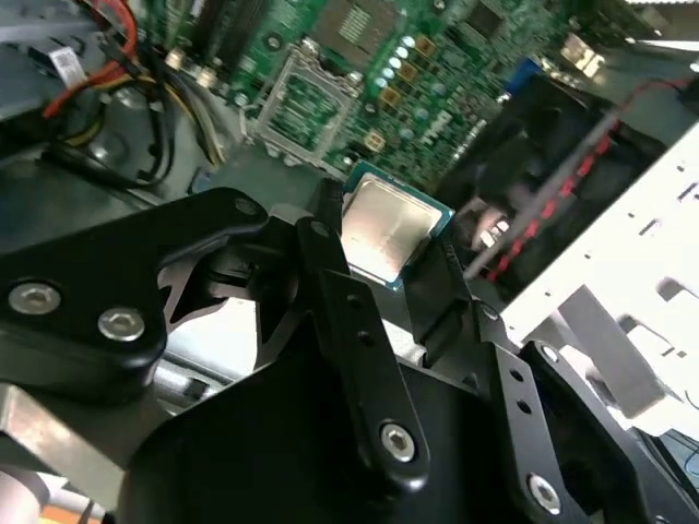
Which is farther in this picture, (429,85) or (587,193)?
(429,85)

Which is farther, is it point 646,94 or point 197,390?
point 197,390

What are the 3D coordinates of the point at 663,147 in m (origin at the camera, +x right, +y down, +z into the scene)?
(0.119, -0.042, 0.161)

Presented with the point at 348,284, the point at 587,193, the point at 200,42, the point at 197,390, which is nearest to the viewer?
the point at 348,284

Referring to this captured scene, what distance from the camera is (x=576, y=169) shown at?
16.7 centimetres

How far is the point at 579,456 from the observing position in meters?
0.095

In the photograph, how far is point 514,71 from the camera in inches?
11.22

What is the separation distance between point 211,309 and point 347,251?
59 mm

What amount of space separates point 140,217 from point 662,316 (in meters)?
0.458

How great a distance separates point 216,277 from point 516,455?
0.242 ft

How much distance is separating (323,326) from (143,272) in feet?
0.110

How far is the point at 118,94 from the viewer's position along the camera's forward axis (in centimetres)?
30.4

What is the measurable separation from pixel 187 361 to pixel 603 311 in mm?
306

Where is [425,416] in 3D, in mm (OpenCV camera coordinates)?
(14, 29, 78)

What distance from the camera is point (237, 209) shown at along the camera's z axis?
10.5cm

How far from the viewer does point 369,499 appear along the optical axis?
60 millimetres

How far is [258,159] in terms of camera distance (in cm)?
27.2

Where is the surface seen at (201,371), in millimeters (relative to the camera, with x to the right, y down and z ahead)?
(-77, 59, 227)

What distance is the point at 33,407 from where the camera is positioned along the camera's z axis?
0.060 metres

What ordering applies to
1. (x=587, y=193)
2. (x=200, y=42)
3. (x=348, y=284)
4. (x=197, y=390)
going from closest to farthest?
(x=348, y=284), (x=587, y=193), (x=197, y=390), (x=200, y=42)

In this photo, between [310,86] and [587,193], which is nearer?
[587,193]

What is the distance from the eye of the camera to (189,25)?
25.6 centimetres

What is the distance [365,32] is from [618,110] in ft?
0.552
